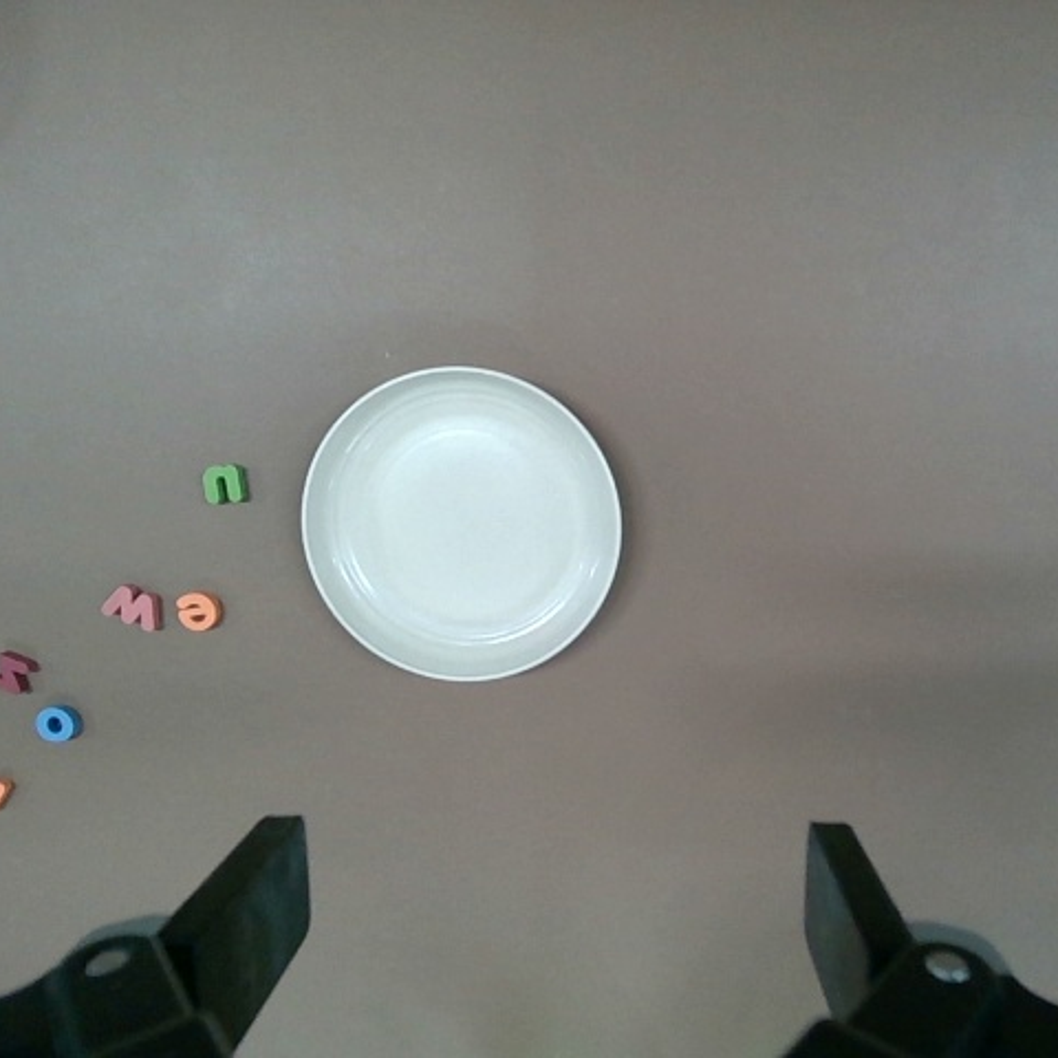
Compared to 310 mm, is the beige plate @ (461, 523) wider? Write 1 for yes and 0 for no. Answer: 0
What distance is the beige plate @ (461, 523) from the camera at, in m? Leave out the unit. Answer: 0.553
